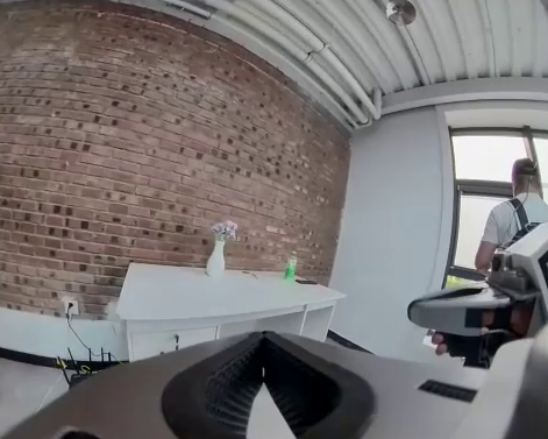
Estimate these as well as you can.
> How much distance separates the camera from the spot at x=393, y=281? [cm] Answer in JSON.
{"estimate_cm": 147}
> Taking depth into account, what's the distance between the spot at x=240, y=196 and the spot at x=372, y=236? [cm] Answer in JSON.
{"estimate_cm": 143}
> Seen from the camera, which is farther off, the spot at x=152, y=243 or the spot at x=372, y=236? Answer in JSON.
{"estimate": "spot at x=372, y=236"}
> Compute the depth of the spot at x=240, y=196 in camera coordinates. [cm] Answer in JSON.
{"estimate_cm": 124}
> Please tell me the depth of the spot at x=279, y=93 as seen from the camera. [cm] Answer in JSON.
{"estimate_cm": 145}
